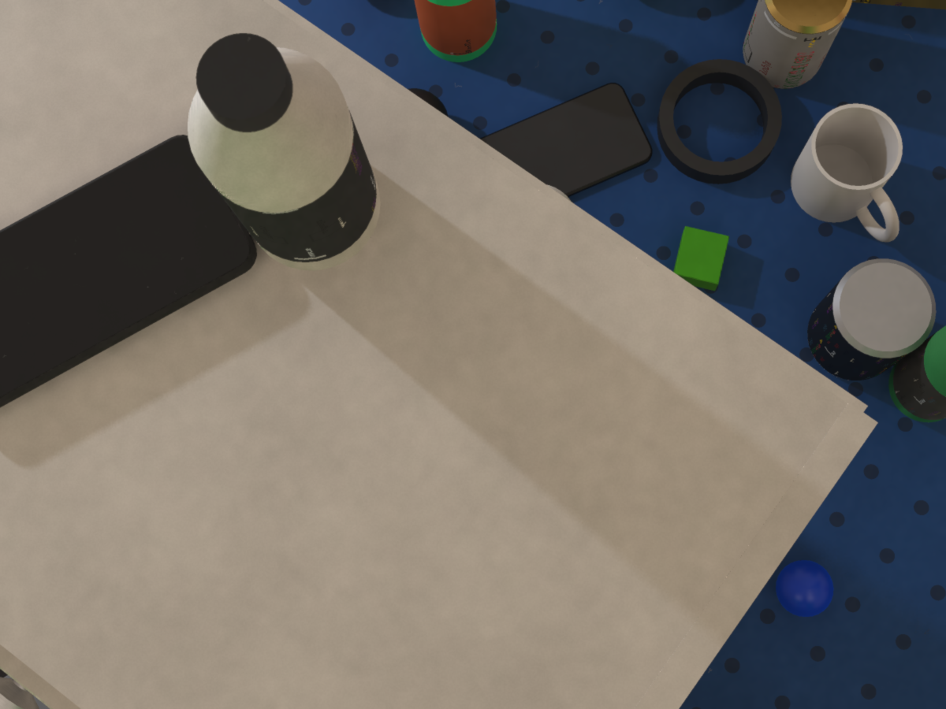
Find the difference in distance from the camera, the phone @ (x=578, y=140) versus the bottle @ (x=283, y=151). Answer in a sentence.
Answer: The phone @ (x=578, y=140) is 679 millimetres farther back.
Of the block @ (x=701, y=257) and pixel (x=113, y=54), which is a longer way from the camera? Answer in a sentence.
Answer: The more distant is the block @ (x=701, y=257).
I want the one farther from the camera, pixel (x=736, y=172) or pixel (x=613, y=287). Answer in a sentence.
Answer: Pixel (x=736, y=172) lies farther out.
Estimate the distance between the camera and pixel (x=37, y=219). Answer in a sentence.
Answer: Its depth is about 615 millimetres.
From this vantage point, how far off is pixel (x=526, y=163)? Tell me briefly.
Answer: 1172 millimetres or so.
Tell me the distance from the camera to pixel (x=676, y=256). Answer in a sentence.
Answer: I'd say 1160 millimetres.
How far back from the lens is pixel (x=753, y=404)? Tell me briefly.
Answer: Looks like 595 millimetres.
